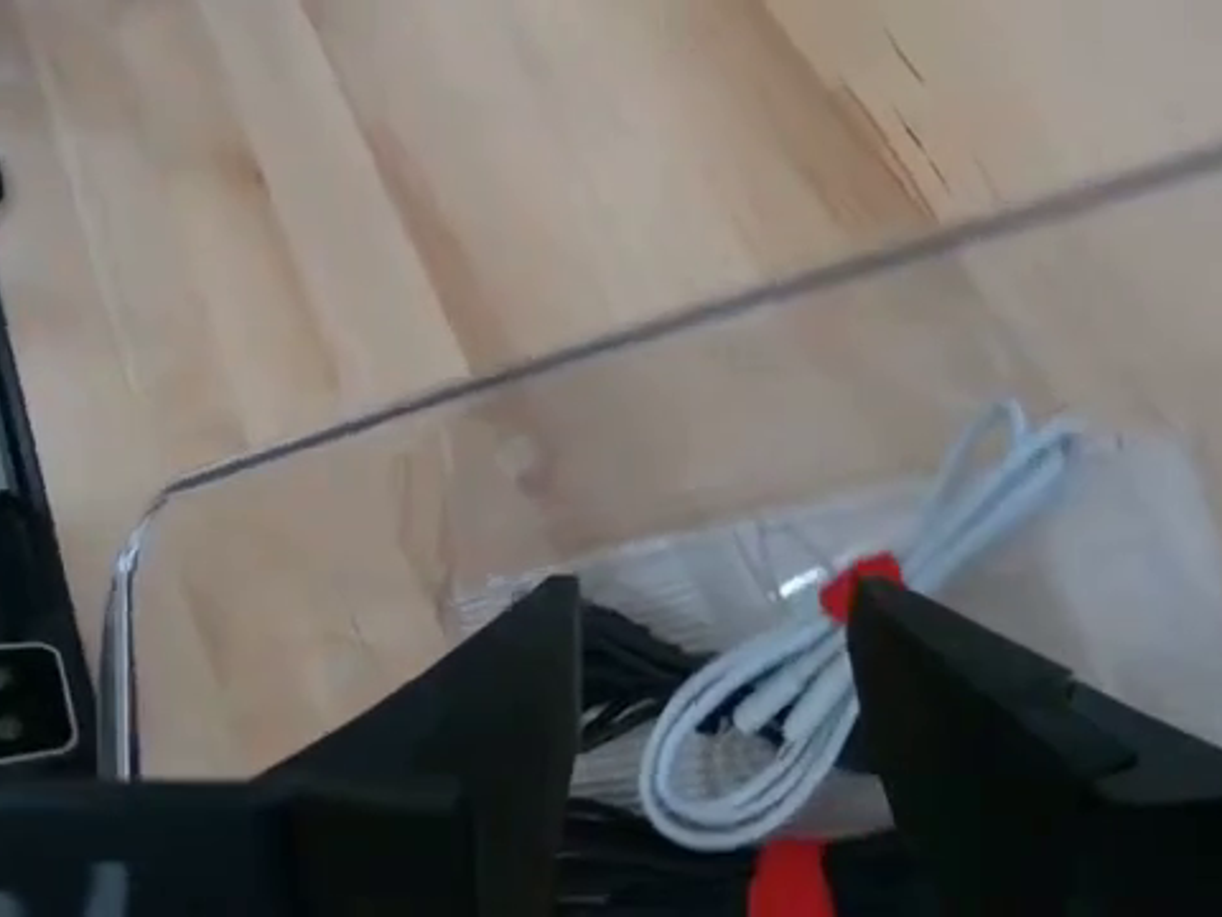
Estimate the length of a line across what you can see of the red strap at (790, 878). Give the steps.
Physical size ≈ 1.6 cm
Edges: (752, 878), (823, 878)
Apparent size = 823 − 752 = 71 px
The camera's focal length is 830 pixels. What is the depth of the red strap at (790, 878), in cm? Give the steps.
Depth = focal length × physical size / apparent size = 830 × 1.6 / 71 = 18.7 cm
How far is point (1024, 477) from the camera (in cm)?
16.9
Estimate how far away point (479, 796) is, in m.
0.061
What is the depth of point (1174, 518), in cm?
18.7
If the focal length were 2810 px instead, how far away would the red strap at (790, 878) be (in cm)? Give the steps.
Depth = focal length × physical size / apparent size = 2810 × 1.6 / 71 = 63.3 cm
